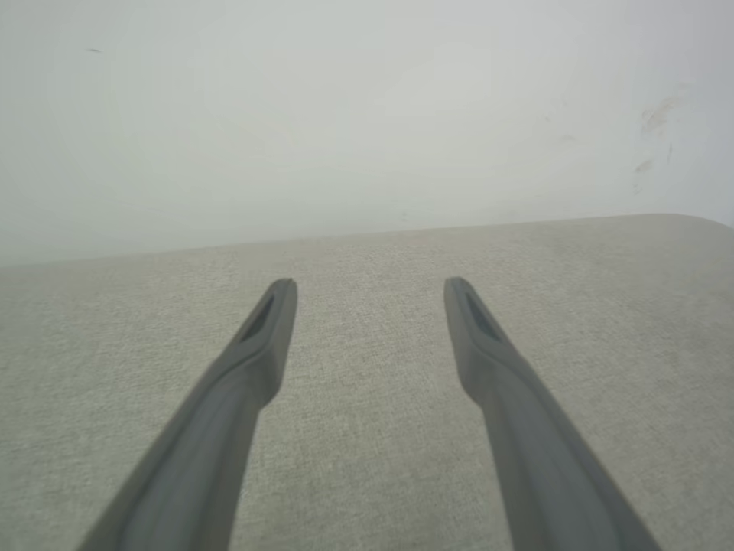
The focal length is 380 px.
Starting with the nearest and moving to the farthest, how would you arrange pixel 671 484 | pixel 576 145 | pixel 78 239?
1. pixel 671 484
2. pixel 78 239
3. pixel 576 145

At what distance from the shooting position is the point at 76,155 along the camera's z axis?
439 millimetres

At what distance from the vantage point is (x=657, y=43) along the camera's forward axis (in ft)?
1.772

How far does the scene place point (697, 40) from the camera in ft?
1.819

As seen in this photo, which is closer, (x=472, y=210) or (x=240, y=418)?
(x=240, y=418)

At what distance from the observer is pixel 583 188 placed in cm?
64.9

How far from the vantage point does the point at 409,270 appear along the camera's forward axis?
0.337 meters

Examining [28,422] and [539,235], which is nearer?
[28,422]

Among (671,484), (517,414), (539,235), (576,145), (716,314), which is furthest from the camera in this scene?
(576,145)

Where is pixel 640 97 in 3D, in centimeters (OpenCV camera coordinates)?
(45.6, -29.7, 58.4)

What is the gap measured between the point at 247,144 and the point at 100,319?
0.949 ft

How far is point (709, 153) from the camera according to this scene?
689mm

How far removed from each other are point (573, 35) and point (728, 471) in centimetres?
56.3

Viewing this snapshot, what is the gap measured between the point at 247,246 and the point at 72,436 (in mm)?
220

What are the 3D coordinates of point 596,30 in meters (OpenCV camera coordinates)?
(0.335, -0.359, 0.509)

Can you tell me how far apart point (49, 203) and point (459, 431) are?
0.533m

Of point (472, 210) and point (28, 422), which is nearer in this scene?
point (28, 422)

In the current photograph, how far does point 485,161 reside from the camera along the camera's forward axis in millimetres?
573

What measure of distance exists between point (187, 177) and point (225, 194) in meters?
0.050

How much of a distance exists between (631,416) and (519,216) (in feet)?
1.599

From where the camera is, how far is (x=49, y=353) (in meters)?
0.240

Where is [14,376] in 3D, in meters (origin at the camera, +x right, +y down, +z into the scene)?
(-0.208, 0.060, 0.223)

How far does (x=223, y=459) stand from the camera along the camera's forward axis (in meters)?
0.067
